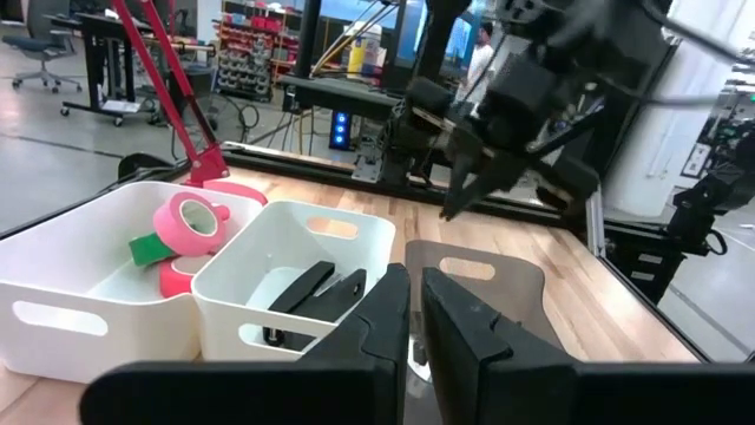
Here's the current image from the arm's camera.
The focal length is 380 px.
Prompt: Does the white bin at (x=61, y=263) sit on the left-hand side of the gripper in this picture? Answer yes or no.
Response: yes

Prompt: Is the gripper going to be short of the white bin at (x=61, y=263) even after moving 0.1 m in the direction it points? Answer yes or no.
Response: yes

